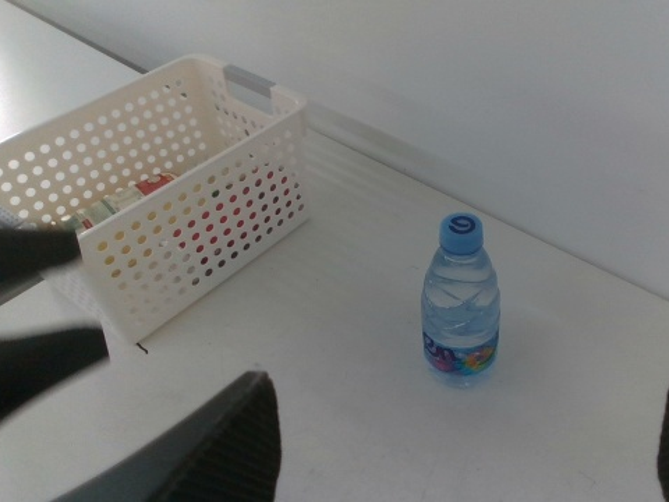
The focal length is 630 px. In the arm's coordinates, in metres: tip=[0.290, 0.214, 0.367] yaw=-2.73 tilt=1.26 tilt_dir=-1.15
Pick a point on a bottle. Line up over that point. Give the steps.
Bottle: pixel (459, 294)
Spot straight below the gripper: below the image
Gap right in the image: about 0.008 m
Gap up in the image: about 0.278 m
Image right, in the arm's axes = (cos(yaw), sin(yaw)) = (cos(-2.73), sin(-2.73)) = (-0.916, -0.400)
Image up, in the arm's axes = (-sin(yaw), cos(yaw)) = (0.400, -0.916)
Move = gap right * image right + gap up * image up = 0.008 * (-0.916, -0.400) + 0.278 * (0.400, -0.916) = (0.104, -0.258) m
Goal = tip + move = (0.290, 0.214) + (0.104, -0.258) = (0.394, -0.044) m
Distance to move = sqrt(0.104^2 + (-0.258)^2) = 0.278 m
Lined up before the move (within 0.02 m)? 0.278 >= 0.02, so no
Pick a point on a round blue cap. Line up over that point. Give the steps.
Round blue cap: pixel (462, 225)
Spot straight below the gripper: below the image
Gap right in the image: about 0.009 m
Gap up in the image: about 0.294 m
Image right, in the arm's axes = (cos(yaw), sin(yaw)) = (cos(-2.73), sin(-2.73)) = (-0.916, -0.400)
Image up, in the arm's axes = (-sin(yaw), cos(yaw)) = (0.400, -0.916)
Move = gap right * image right + gap up * image up = 0.009 * (-0.916, -0.400) + 0.294 * (0.400, -0.916) = (0.109, -0.273) m
Goal = tip + move = (0.290, 0.214) + (0.109, -0.273) = (0.399, -0.059) m
Distance to move = sqrt(0.109^2 + (-0.273)^2) = 0.294 m
Lined up before the move (within 0.02 m)? 0.294 >= 0.02, so no
